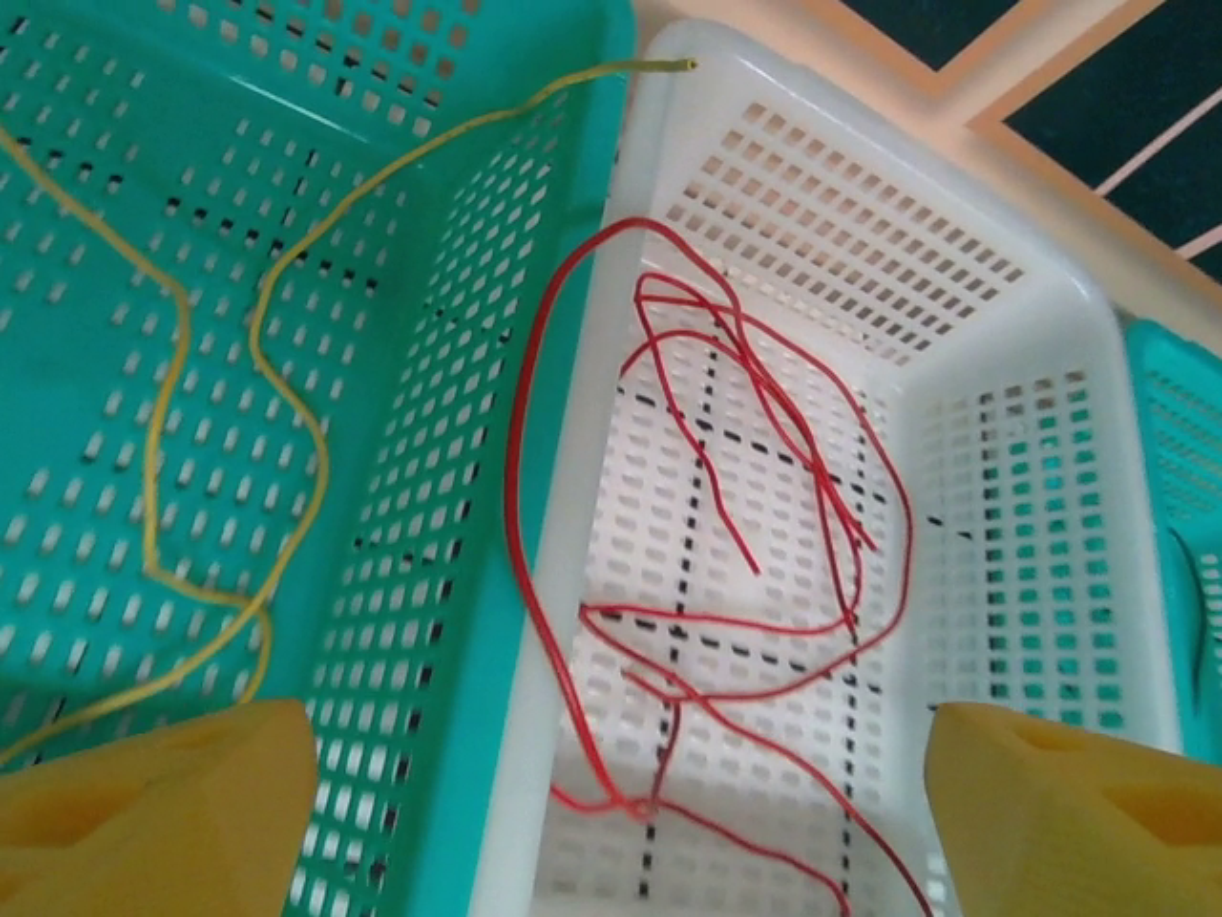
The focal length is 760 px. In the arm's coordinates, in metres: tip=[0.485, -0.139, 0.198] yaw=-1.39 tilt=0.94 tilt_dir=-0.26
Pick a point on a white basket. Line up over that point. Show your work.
White basket: pixel (993, 440)
Where the gripper would land: (413, 741)
Offset right in the picture ≈ 0.288 m
Offset up in the picture ≈ 0.141 m
Picture right, in the arm's axes = (cos(yaw), sin(yaw)) = (cos(-1.39), sin(-1.39)) = (0.180, -0.984)
Picture up, in the arm's axes = (-sin(yaw), cos(yaw)) = (0.984, 0.180)
Move = offset right × picture right + offset up × picture up = 0.288 × (0.180, -0.984) + 0.141 × (0.984, 0.180) = (0.191, -0.258) m
Goal = tip + move = (0.485, -0.139) + (0.191, -0.258) = (0.676, -0.397) m
Length of the move = √(0.191² + (-0.258)²) = 0.321 m
Lined up to begin with (within 0.02 m)? 0.321 ≥ 0.02, so no
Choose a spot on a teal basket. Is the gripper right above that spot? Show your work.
Teal basket: pixel (115, 115)
Where the gripper would land: (413, 741)
Offset right in the picture ≈ -0.101 m
Offset up in the picture ≈ 0.209 m
Picture right, in the arm's axes = (cos(yaw), sin(yaw)) = (cos(-1.39), sin(-1.39)) = (0.180, -0.984)
Picture up, in the arm's axes = (-sin(yaw), cos(yaw)) = (0.984, 0.180)
Move = offset right × picture right + offset up × picture up = -0.101 × (0.180, -0.984) + 0.209 × (0.984, 0.180) = (0.187, 0.137) m
Goal = tip + move = (0.485, -0.139) + (0.187, 0.137) = (0.672, -0.002) m
Length of the move = √(0.187² + 0.137²) = 0.232 m
Lined up (within 0.02 m)? 0.232 ≥ 0.02, so no
